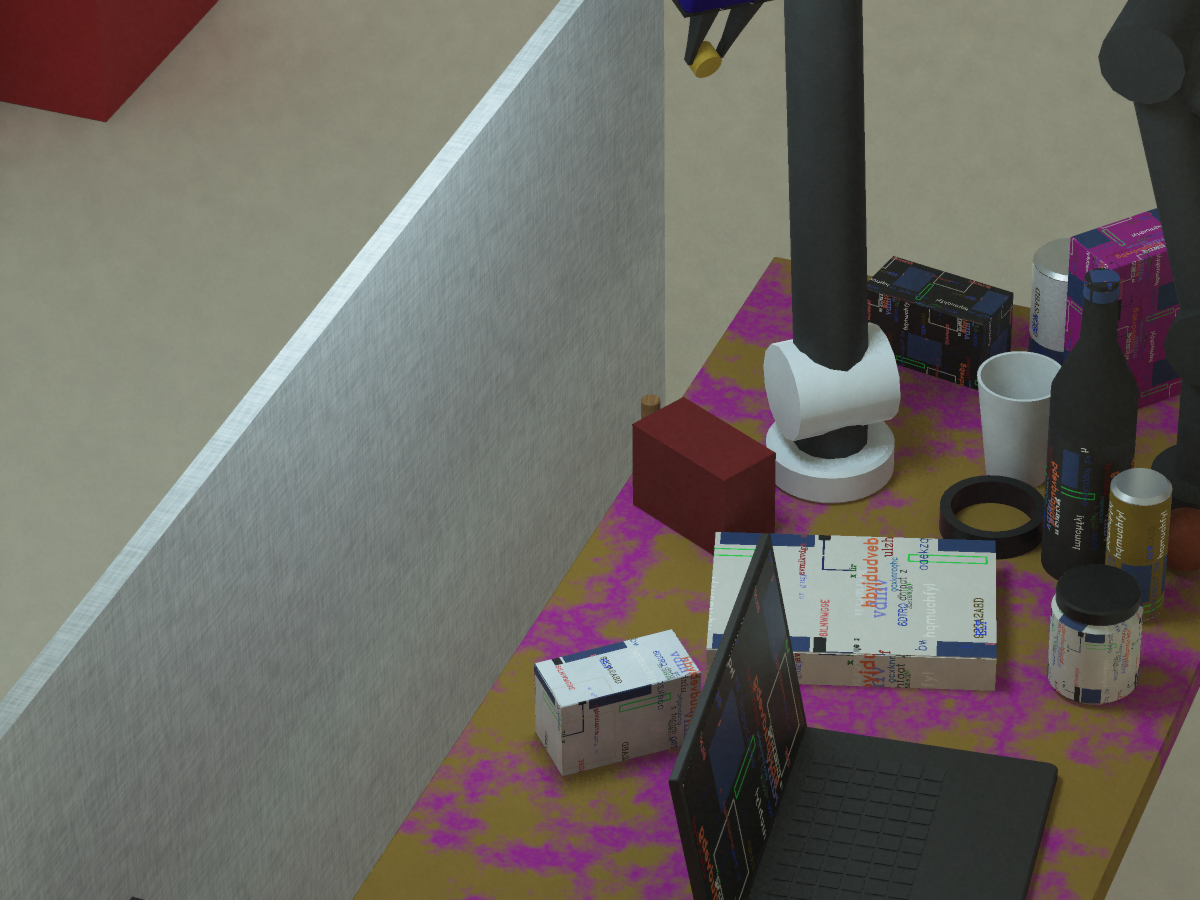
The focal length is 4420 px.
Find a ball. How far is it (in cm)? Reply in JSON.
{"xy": [1184, 539], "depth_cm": 388.2}
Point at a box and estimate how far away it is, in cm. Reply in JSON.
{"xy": [702, 474], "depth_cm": 390.6}
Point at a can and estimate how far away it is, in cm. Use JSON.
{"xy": [1140, 532], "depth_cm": 379.7}
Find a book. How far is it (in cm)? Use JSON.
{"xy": [873, 607], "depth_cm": 382.3}
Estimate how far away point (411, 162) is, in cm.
577.7
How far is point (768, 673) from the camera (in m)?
3.612
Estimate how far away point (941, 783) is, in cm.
366.4
